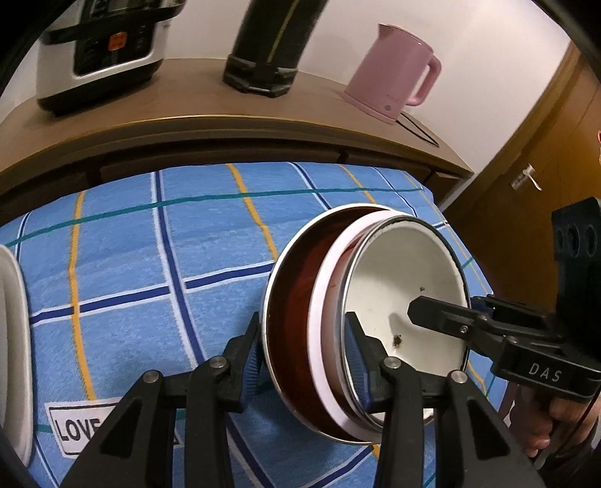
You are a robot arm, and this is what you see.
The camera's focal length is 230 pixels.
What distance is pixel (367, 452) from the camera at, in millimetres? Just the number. 115
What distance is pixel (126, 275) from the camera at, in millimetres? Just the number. 122
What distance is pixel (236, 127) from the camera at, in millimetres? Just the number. 213
